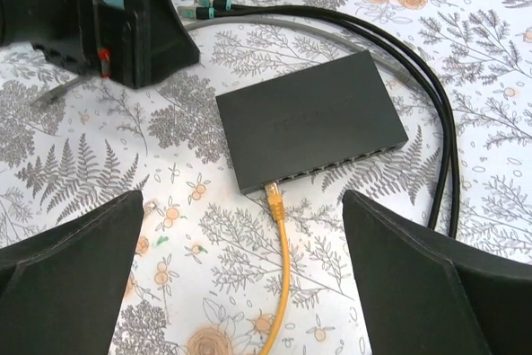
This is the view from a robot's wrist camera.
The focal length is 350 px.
Query: Pulling a blind down over this picture from the top, which disappears first: the network switch or the switch port?
Result: the network switch
Query: If each object's y is its pixel distance from the top edge of the image, which is farther from zero, the network switch or the switch port?
Result: the switch port
Query: To make more packing room between the gripper and the network switch, which direction should the network switch be pushed, as seen from the camera, right or left?
Result: right
Query: Would the network switch survive a crop that discards everything to the left of the gripper?
Result: yes
